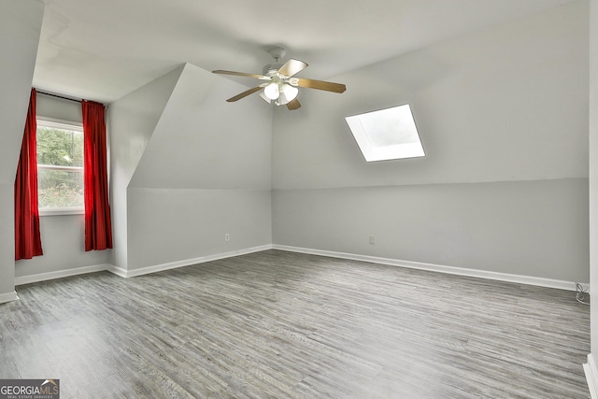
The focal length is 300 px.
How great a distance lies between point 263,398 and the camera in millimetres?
1633

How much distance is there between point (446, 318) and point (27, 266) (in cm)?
506

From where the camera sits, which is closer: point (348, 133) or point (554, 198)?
point (554, 198)

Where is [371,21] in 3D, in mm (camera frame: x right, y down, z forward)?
(649, -1601, 2713)

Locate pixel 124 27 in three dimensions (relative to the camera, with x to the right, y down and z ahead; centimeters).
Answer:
(-155, -153, 270)

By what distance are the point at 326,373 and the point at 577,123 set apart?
10.7 feet

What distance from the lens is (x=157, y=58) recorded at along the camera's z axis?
330 centimetres

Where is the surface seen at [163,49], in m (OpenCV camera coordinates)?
(-1.40, -1.54, 3.11)

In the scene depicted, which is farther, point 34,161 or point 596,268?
point 34,161

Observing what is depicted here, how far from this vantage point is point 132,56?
3.23m

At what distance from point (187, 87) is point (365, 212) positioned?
3.24 metres

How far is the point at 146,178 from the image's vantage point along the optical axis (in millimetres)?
4281

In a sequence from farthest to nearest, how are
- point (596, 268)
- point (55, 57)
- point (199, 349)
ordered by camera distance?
point (55, 57) → point (199, 349) → point (596, 268)

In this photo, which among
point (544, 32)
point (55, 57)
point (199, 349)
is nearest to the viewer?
point (199, 349)

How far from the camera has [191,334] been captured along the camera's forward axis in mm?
2404

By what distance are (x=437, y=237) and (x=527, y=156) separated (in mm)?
1510

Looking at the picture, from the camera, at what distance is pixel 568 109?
2.89 metres

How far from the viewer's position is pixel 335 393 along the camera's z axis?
1673 millimetres

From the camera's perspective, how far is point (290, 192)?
6.05 meters

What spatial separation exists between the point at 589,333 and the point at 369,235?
2.93 m

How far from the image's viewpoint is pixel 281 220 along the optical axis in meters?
6.19

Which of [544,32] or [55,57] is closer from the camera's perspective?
[544,32]

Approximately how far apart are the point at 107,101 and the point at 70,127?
2.10ft
